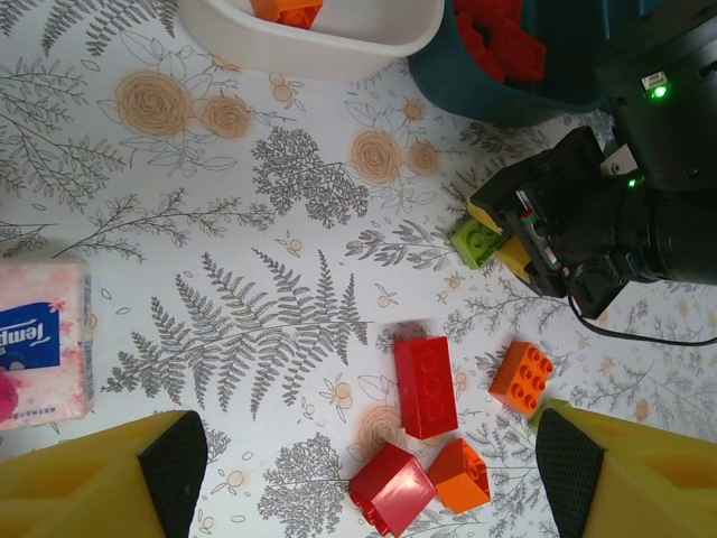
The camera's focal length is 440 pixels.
If a vertical line through the gripper splits the frame and I delete the piece holding the orange brick at pixel 295,17, is it the left or right piece that gets deleted? left
If your gaze crosses the photo side to side and lands on the orange lego at pixel 527,369 earlier than the orange brick at pixel 295,17, which edge is it heading toward, right or left? left
If a scanner read the photo column by column starting from the right, which would it reach first: the red lego at pixel 392,488 or the orange lego at pixel 527,369? the orange lego
